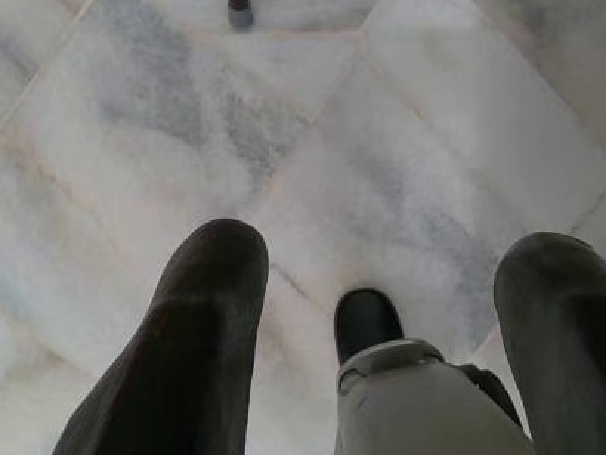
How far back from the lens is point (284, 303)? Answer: 24.2 in
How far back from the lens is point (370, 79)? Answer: 24.0 in
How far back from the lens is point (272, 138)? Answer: 24.2 in
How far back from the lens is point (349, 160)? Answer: 24.1 in
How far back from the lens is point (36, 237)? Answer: 25.0 in
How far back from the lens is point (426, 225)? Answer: 23.9 in
